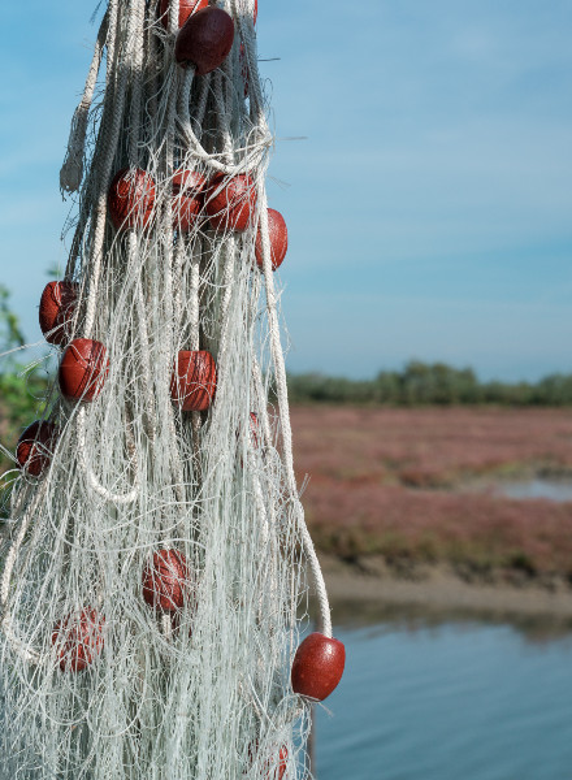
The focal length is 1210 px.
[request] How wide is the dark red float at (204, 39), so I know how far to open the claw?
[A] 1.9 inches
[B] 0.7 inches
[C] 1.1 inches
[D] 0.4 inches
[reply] A
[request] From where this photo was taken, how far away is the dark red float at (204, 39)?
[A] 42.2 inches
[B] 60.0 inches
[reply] A
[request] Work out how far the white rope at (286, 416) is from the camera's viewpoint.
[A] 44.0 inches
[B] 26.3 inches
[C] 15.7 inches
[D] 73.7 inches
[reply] A
